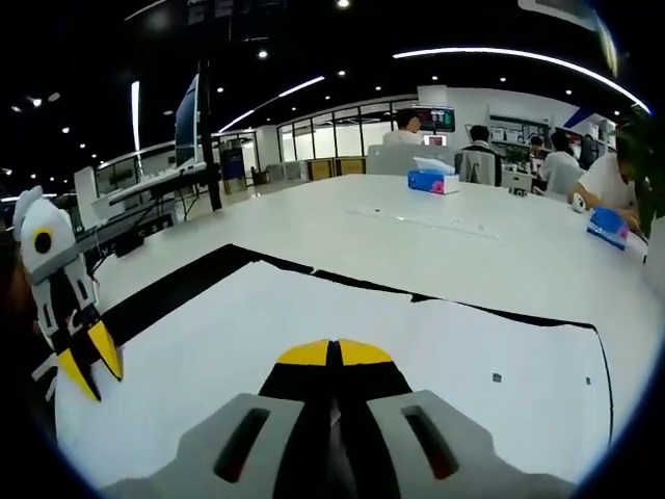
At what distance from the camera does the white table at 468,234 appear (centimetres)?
28.2 cm
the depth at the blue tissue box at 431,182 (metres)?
0.556 m
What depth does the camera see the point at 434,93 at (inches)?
140.5 in
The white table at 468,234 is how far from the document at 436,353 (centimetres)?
23.6 cm
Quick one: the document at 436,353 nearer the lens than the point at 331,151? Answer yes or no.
yes
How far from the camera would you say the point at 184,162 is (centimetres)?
50.6 cm
